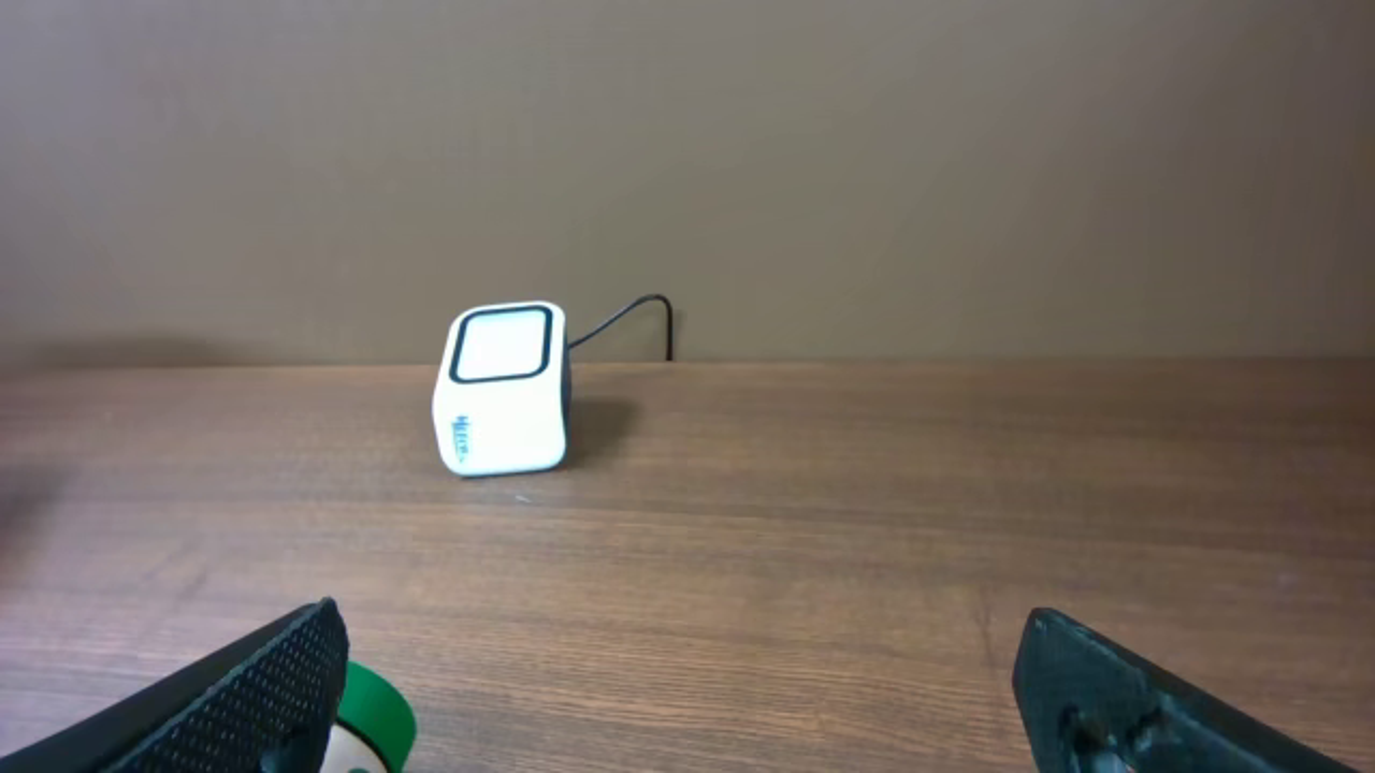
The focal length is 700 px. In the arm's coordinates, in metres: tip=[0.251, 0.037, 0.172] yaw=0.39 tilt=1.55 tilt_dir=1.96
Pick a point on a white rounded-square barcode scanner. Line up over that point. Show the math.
White rounded-square barcode scanner: pixel (503, 387)
Going straight down, the gripper lands: below the image
Error right in the image ≈ -0.133 m
Error up in the image ≈ 0.363 m
Image right, in the arm's axes = (cos(yaw), sin(yaw)) = (cos(0.39), sin(0.39)) = (0.925, 0.380)
Image up, in the arm's axes = (-sin(yaw), cos(yaw)) = (-0.380, 0.925)
Move = error right * image right + error up * image up = -0.133 * (0.925, 0.380) + 0.363 * (-0.380, 0.925) = (-0.261, 0.285) m
New position = tip + move = (0.251, 0.037) + (-0.261, 0.285) = (-0.010, 0.322) m
Distance to move = sqrt((-0.261)^2 + 0.285^2) = 0.386 m
Already lined up (within 0.02 m)? 0.386 >= 0.02, so no
